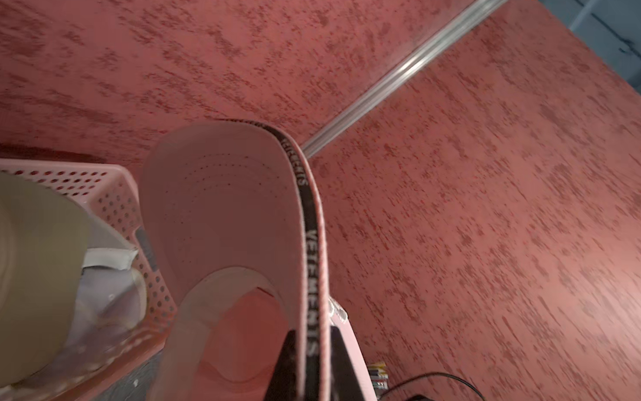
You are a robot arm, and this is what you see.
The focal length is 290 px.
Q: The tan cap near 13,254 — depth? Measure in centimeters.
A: 29.6 centimeters
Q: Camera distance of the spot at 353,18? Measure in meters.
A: 0.509 meters
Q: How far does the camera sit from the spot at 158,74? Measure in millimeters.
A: 393 millimeters
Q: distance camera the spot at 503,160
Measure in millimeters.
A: 714 millimeters
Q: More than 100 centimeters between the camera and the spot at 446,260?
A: no
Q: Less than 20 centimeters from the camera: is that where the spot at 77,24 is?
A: no
